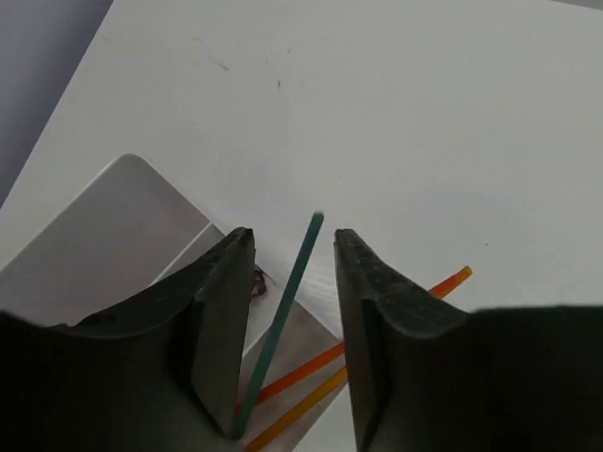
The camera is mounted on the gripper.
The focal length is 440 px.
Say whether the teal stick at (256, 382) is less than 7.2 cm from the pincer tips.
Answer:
No.
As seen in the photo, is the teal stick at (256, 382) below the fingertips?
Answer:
Yes.
